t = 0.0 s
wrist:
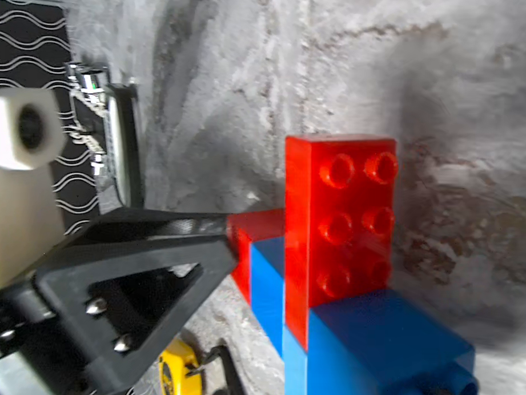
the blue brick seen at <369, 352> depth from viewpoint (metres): 0.10
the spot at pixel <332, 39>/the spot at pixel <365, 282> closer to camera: spot at pixel <365, 282>
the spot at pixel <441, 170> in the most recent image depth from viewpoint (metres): 0.13
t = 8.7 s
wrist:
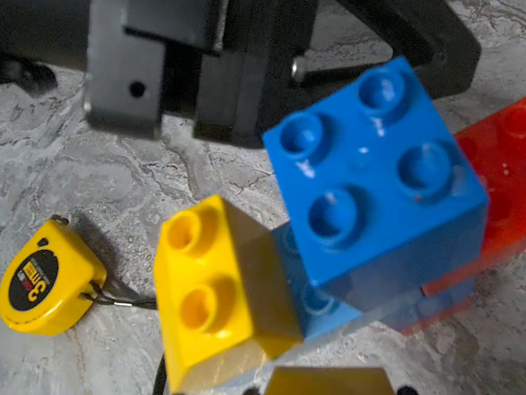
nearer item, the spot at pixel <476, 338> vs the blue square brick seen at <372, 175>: blue square brick seen at <372, 175>
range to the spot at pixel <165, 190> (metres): 0.27
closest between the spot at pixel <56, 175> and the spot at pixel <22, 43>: spot at pixel <22, 43>
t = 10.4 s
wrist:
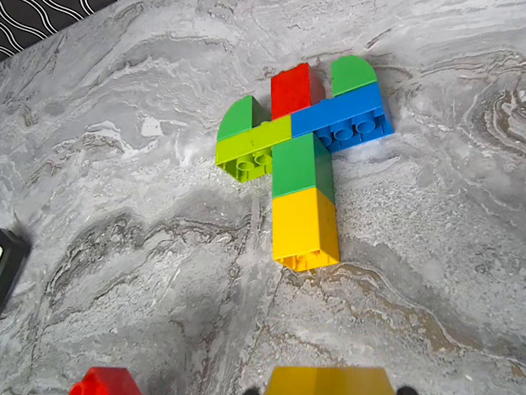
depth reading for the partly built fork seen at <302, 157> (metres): 0.25
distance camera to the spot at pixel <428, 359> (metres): 0.20
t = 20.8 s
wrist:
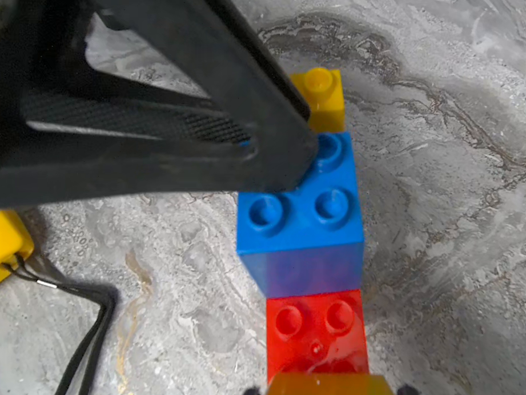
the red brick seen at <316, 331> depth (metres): 0.11
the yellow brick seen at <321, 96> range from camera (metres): 0.12
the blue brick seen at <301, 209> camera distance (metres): 0.10
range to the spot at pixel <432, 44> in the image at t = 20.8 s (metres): 0.28
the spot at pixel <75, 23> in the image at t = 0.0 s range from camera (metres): 0.66
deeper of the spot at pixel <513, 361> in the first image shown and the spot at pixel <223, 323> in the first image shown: spot at pixel <223, 323> in the first image shown
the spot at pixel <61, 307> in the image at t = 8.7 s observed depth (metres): 0.24
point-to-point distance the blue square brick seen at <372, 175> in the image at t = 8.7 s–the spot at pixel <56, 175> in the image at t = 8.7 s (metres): 0.31
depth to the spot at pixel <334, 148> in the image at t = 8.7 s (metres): 0.07
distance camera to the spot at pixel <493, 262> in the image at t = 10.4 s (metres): 0.19
